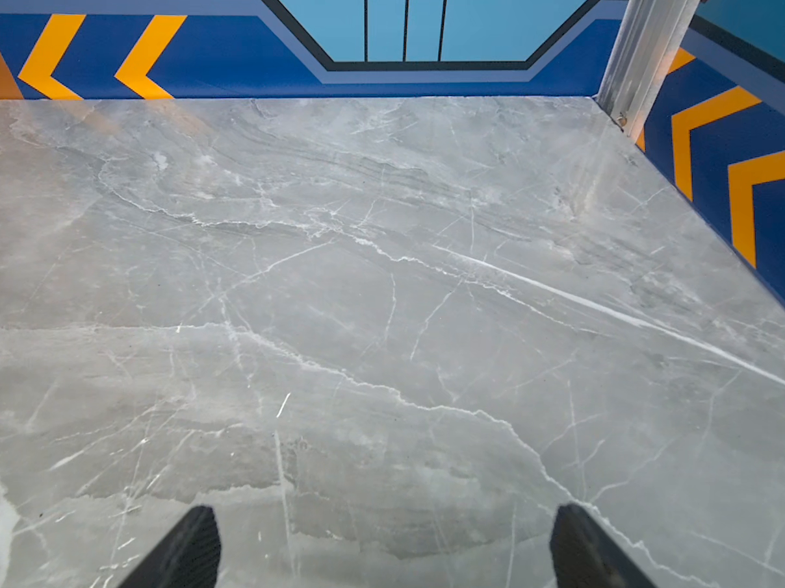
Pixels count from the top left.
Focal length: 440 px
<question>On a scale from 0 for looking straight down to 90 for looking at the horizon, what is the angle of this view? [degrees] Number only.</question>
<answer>43</answer>
